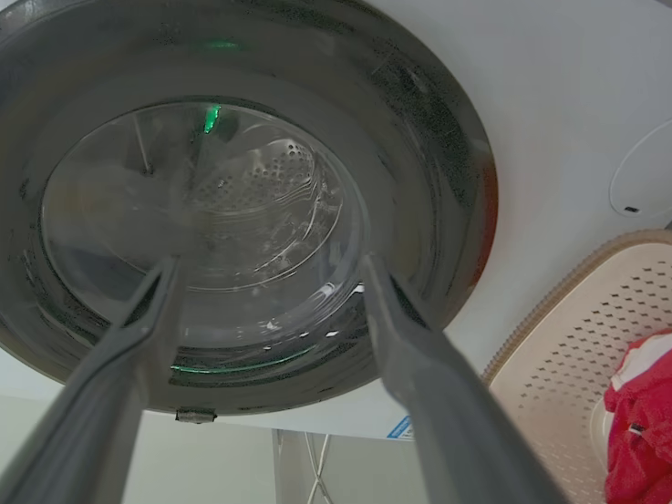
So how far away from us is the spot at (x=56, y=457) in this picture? Roughly 2.3 inches
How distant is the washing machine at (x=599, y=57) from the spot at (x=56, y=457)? Roughly 17.8 inches
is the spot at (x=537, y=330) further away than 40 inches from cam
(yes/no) No
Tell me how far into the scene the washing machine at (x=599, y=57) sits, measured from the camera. Roughly 15.3 inches
